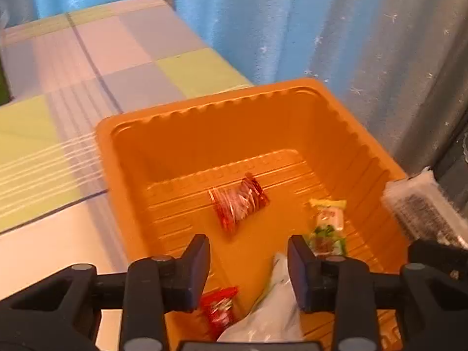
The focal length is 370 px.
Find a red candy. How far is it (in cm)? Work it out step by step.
Location: (236, 203)
Edge pixels: (216, 213), (264, 192)
Apparent span = √((264 − 216)² + (213 − 192)²) = 52 px
Actual span ≈ 4.7 cm
Distance = focal length × actual span ÷ apparent span = 370 × 4.7 ÷ 52 = 33.4 cm
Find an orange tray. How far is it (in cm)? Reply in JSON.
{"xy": [291, 134], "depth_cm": 36.8}
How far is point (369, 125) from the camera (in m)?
1.129
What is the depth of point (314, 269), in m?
0.101
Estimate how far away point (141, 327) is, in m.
0.066
